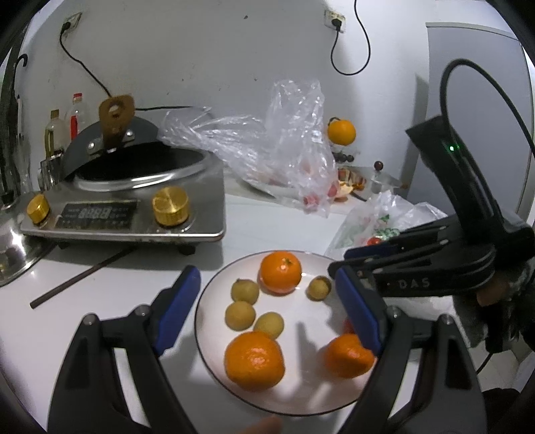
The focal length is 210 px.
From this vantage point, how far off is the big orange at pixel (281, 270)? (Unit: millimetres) About 186 mm from the camera.
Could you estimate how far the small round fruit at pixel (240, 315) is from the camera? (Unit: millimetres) It's 151 mm away.
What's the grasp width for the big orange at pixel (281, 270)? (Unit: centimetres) Best guess: 4.0 cm.
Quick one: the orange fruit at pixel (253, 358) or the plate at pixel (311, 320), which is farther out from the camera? Probably the plate.
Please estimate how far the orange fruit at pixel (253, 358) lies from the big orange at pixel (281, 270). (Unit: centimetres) I get 9.4 cm.
